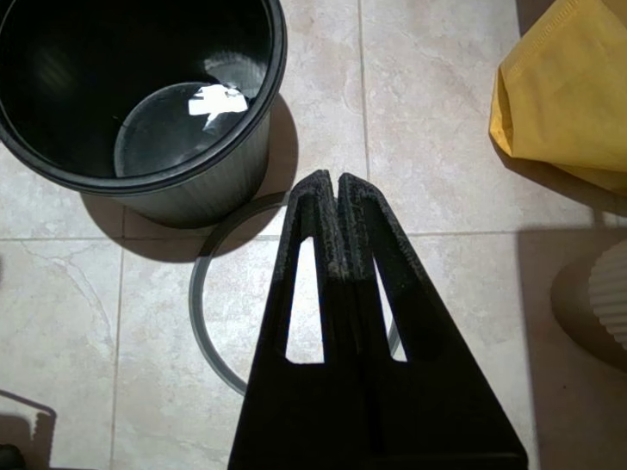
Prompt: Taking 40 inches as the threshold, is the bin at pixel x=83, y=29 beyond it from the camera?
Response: nope

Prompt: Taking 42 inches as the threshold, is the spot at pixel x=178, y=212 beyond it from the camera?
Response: nope

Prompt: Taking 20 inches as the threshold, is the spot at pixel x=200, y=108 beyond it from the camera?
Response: yep

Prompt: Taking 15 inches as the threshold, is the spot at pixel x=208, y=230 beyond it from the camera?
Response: yep

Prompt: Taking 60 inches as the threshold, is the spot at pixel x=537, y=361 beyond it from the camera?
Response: nope

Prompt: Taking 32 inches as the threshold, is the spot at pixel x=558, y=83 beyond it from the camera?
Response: nope

